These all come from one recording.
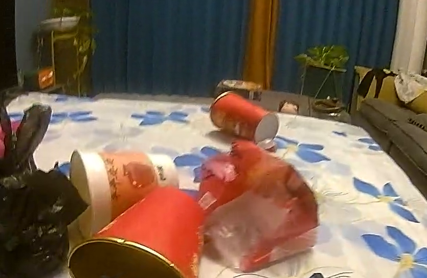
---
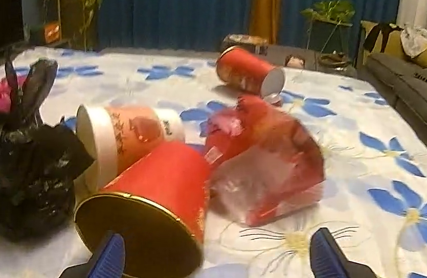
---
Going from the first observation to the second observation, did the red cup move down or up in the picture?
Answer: up
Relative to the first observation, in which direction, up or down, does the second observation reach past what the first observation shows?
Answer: down
